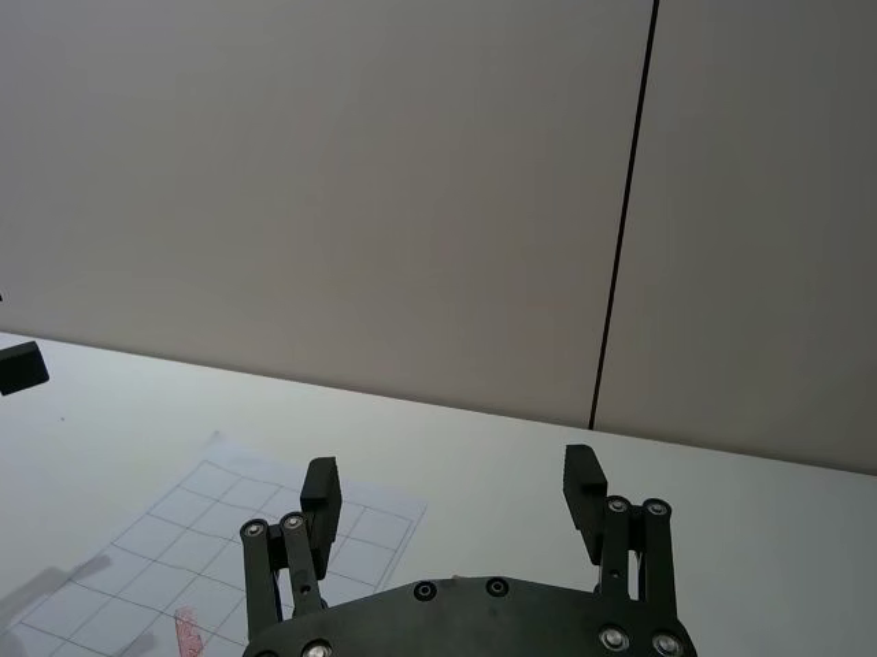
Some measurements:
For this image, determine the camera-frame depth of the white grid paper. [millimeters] approximately 393 millimeters
